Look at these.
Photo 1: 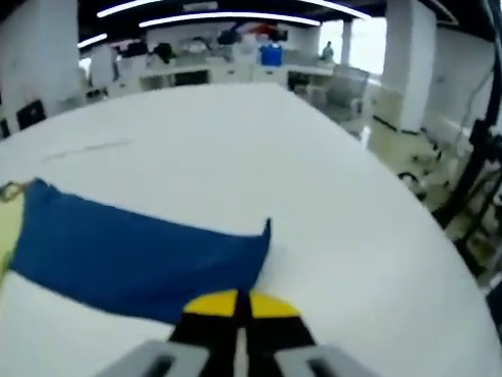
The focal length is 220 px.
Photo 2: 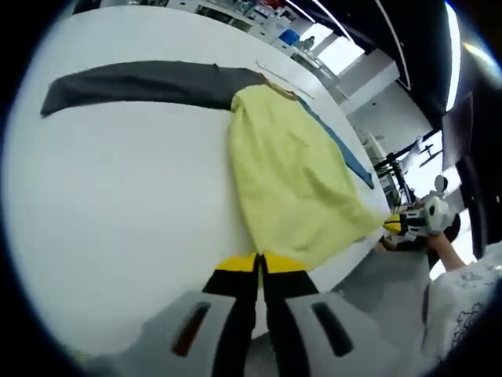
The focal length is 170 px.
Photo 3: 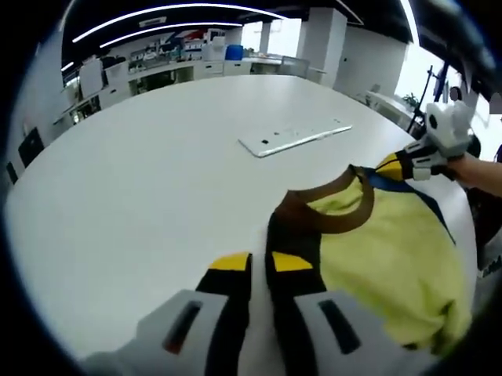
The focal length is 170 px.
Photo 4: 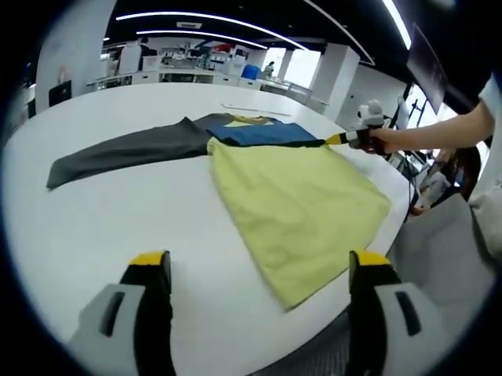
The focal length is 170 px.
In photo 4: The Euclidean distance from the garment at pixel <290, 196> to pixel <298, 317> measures 15.8 centimetres.
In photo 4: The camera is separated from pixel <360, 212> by 24.6 centimetres.
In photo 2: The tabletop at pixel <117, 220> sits 9.5 centimetres from the camera.
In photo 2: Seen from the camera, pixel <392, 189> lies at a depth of 168.0 centimetres.
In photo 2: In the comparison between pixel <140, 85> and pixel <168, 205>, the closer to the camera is pixel <168, 205>.
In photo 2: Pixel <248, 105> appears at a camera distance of 24.4 centimetres.
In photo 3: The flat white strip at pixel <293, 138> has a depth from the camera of 26.6 centimetres.
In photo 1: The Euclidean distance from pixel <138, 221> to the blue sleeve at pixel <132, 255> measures 4.4 centimetres.
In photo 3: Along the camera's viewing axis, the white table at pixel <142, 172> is 18.2 centimetres out.
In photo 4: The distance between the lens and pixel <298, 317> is 10.6 centimetres.
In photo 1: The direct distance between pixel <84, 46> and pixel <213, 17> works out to 369.4 centimetres.
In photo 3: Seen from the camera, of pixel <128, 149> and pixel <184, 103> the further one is pixel <184, 103>.
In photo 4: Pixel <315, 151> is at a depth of 39.6 centimetres.
